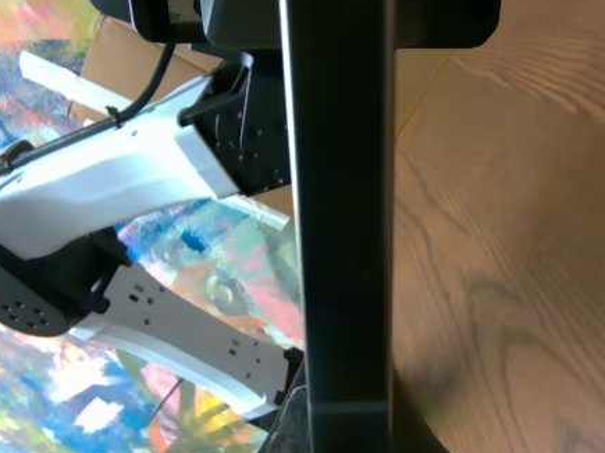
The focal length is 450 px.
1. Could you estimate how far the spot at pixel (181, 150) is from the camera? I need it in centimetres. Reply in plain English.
27.4 cm.
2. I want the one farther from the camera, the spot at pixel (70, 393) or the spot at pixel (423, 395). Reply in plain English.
The spot at pixel (70, 393) is the farther one.
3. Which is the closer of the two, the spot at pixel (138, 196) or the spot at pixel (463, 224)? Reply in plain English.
I'd say the spot at pixel (138, 196).
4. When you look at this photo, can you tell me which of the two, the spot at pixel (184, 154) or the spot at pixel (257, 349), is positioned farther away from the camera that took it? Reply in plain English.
the spot at pixel (257, 349)
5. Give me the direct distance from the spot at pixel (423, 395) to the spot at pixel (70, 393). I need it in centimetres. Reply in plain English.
Straight line: 111.7 cm.
